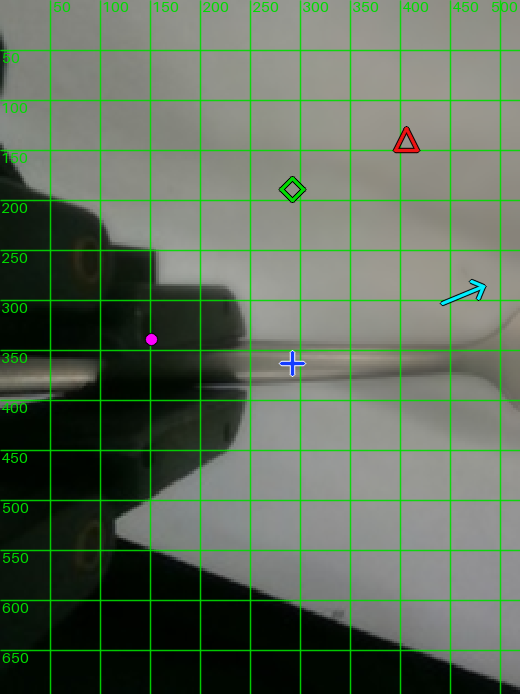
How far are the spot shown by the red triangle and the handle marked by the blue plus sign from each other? approx 93 millimeters
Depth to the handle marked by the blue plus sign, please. Close to 91 millimeters.
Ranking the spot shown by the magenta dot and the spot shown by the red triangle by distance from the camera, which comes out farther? I think the spot shown by the red triangle.
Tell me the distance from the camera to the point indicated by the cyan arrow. That's 168 millimeters.
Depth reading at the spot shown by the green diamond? Close to 158 millimeters.
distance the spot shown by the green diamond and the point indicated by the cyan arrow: Just about 57 millimeters.
